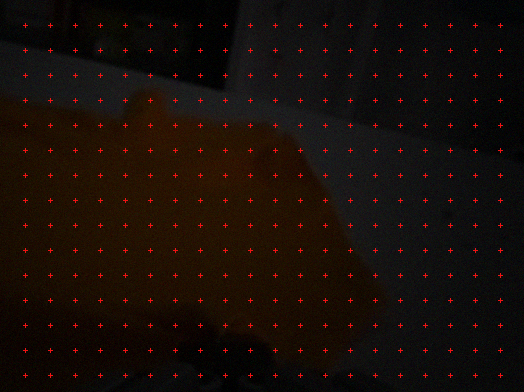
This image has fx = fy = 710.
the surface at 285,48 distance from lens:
1.60 meters
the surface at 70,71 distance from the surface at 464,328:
0.42 meters
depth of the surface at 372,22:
1.54 meters
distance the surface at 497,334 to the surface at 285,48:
1.27 meters
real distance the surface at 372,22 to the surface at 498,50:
0.51 meters
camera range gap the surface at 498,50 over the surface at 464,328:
1.48 meters
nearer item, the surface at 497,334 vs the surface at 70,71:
the surface at 497,334
